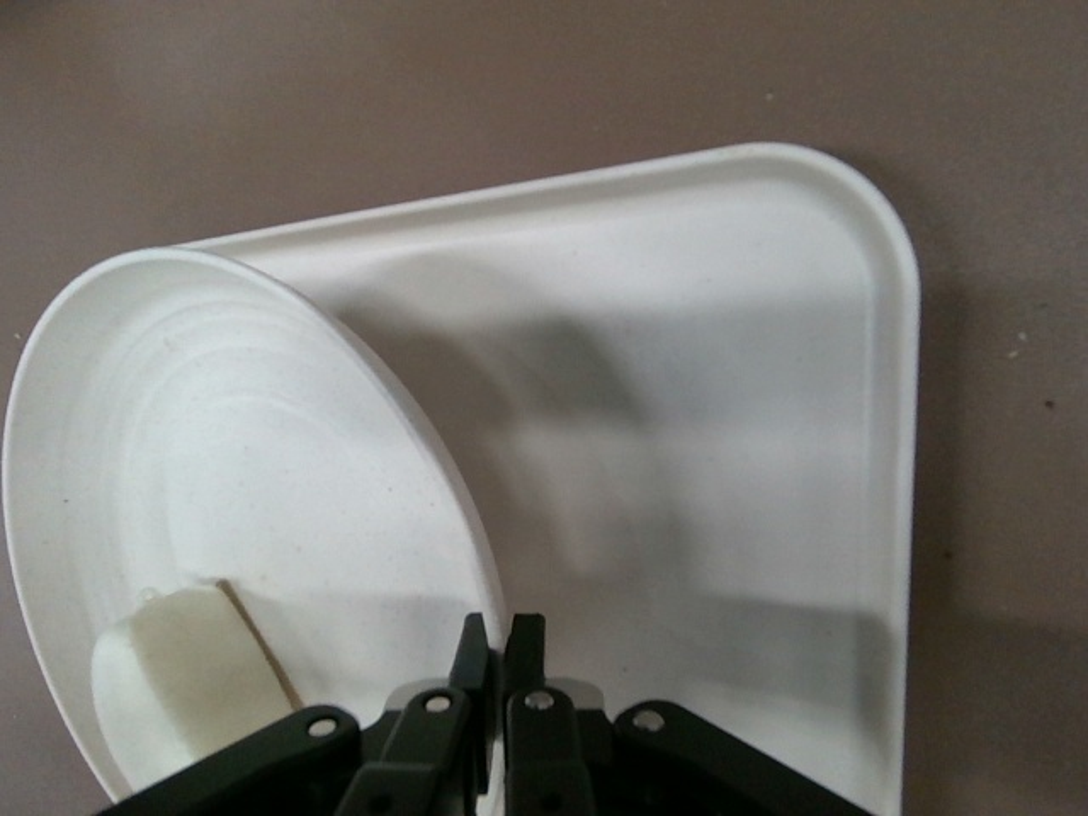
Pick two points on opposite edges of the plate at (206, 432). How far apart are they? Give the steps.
Real size ≈ 12.9 cm
Edge pixels: (150, 250), (281, 661)
Apparent size = √((281 - 150)² + (661 - 250)²) = 431 px
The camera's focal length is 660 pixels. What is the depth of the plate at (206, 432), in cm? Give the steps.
Depth = focal length · real size / apparent size = 660 · 12.9 / 431 = 19.8 cm
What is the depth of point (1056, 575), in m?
0.132
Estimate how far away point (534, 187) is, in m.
0.180
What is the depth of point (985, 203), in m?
0.132
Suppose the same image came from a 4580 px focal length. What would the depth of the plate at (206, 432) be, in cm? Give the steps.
Depth = focal length · real size / apparent size = 4580 · 12.9 / 431 = 137.1 cm
